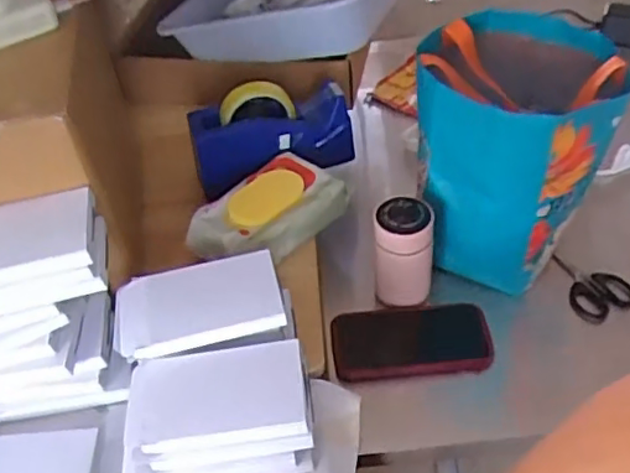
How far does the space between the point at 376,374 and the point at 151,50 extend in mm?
596

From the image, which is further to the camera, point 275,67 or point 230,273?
point 275,67

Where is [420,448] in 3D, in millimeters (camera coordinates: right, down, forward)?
(106, 214, 704)

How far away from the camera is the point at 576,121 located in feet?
2.172

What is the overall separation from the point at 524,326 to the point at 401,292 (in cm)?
14.3

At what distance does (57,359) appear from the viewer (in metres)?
0.657

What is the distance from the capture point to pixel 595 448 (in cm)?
34.4

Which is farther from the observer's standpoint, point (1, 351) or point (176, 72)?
point (176, 72)

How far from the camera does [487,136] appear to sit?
2.257 feet

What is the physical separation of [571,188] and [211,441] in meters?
0.451

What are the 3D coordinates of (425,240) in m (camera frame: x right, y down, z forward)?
(0.118, 0.005, 0.747)

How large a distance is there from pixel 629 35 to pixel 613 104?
2.142 feet

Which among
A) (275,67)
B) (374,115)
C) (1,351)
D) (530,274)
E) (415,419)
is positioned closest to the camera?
(1,351)

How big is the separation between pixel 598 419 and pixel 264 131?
61.5 centimetres

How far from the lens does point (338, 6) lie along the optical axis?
881 millimetres

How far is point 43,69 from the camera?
0.702 metres

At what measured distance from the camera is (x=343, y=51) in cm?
101.6

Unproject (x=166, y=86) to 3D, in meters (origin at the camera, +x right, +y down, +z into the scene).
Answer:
(-0.238, -0.241, 1.100)

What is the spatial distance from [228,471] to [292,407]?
8.4cm

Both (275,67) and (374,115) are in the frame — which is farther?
(374,115)

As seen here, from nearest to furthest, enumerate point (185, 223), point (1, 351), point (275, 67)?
point (1, 351)
point (185, 223)
point (275, 67)

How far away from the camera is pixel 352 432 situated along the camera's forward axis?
0.666 metres

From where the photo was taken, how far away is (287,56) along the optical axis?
103.0 cm
